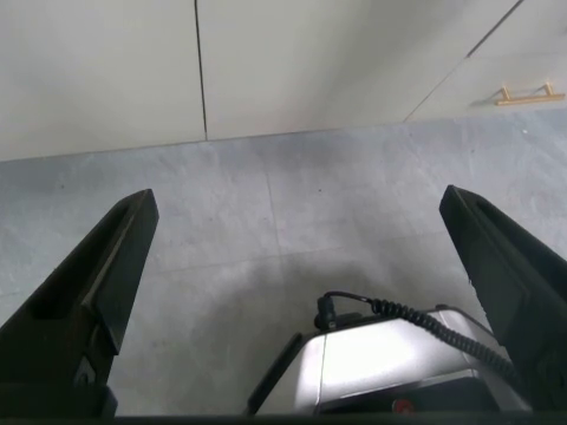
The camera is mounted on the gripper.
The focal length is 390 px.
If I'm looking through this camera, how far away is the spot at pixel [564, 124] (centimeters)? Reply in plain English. Seen from the camera, the spot at pixel [564, 124] lies at a depth of 98.7 cm.
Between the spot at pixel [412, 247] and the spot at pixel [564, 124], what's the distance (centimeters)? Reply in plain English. The direct distance between the spot at pixel [412, 247] and the spot at pixel [564, 124] works out to 54.8 cm.
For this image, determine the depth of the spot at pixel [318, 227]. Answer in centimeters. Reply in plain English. The camera's distance to the spot at pixel [318, 227] comes out to 80.5 cm.
